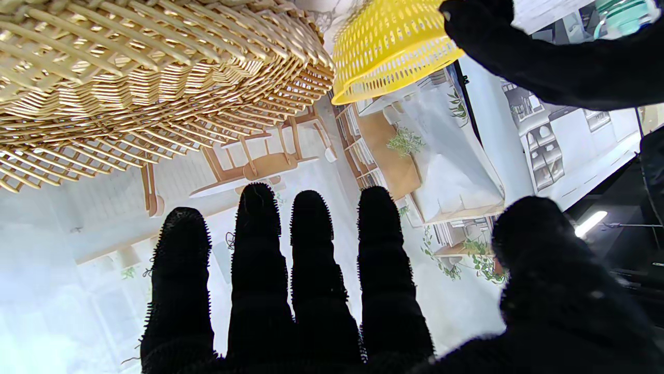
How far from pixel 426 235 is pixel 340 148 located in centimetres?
46.7

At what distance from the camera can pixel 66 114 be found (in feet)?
0.833

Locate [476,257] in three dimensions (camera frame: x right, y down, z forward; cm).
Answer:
(63.4, 28.1, 118.0)

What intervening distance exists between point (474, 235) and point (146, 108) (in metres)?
1.239

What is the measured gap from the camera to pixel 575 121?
6.991 ft

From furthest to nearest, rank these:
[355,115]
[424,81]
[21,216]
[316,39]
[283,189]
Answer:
[424,81] → [355,115] → [283,189] → [21,216] → [316,39]

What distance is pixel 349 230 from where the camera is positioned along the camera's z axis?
0.923 m

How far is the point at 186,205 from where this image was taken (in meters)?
0.641

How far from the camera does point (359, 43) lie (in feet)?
0.957

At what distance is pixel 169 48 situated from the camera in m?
0.134

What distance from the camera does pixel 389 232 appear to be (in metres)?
0.116

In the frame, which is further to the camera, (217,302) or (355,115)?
(355,115)

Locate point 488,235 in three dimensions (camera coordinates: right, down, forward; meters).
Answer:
(0.701, 0.194, 1.209)

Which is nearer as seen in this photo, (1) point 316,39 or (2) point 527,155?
(1) point 316,39

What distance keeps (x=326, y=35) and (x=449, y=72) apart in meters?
1.089

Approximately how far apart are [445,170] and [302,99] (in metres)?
0.925

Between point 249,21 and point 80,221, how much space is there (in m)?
0.582

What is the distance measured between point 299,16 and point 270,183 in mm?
626

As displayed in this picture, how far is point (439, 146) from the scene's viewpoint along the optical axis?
1124mm

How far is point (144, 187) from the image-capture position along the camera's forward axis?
1.973ft

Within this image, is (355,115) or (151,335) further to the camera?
(355,115)

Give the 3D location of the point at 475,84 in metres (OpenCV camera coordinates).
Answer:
(0.752, -0.526, 1.405)

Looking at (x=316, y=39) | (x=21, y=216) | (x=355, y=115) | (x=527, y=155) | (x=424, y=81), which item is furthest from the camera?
(x=527, y=155)
